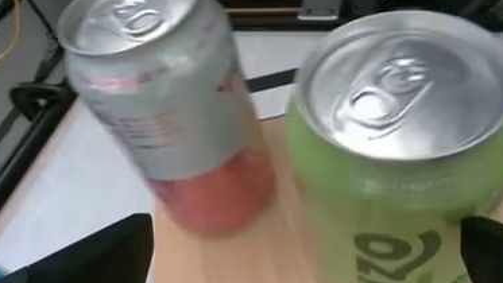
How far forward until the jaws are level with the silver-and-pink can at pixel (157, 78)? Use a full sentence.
The forward distance from the fingertips along the gripper's pointing direction to the silver-and-pink can at pixel (157, 78) is 5.3 centimeters.
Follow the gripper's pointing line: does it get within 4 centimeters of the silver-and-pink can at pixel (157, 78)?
no
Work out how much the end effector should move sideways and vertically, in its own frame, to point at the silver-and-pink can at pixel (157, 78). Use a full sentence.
In the end effector's frame, pointing the fingers straight at the silver-and-pink can at pixel (157, 78) calls for a shift of 4.8 centimeters left and 2.9 centimeters up.
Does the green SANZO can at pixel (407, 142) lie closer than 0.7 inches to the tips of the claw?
no
